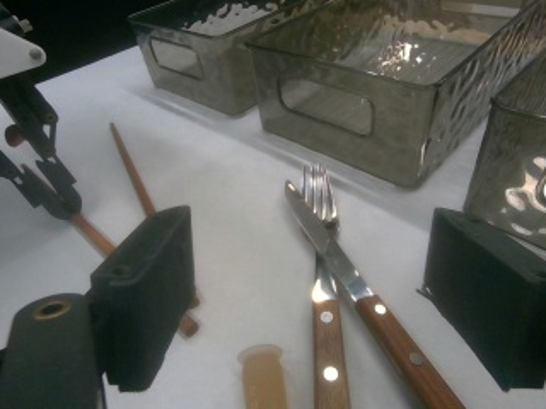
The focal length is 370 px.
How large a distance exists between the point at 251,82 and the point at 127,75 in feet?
0.69

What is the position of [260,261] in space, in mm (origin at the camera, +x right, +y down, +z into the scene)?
(-8, 35, 225)

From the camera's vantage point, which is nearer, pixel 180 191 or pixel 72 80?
pixel 180 191

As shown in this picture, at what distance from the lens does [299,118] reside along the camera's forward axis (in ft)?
0.94

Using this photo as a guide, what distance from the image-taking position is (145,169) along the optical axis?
1.021 feet

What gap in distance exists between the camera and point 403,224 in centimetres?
23.1

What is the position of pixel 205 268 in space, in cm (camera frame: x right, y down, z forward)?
(-4.1, 3.9, 22.6)

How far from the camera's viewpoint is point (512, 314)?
0.07 m

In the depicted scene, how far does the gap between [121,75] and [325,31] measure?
0.876 feet

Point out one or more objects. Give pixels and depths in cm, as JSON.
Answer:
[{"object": "fork", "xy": [323, 196], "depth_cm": 25.7}, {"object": "pale tan utensil", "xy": [261, 375], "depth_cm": 15.8}, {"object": "knife", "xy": [342, 263], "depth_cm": 20.4}]

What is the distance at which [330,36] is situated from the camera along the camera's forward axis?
36.1 cm

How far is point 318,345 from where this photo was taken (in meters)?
0.17

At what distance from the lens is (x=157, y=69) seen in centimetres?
40.5

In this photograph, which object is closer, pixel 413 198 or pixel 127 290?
pixel 127 290

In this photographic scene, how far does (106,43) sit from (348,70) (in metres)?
0.63

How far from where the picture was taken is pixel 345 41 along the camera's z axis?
1.254 ft

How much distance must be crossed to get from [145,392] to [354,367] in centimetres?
9.9

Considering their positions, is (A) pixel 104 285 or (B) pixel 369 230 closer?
(A) pixel 104 285
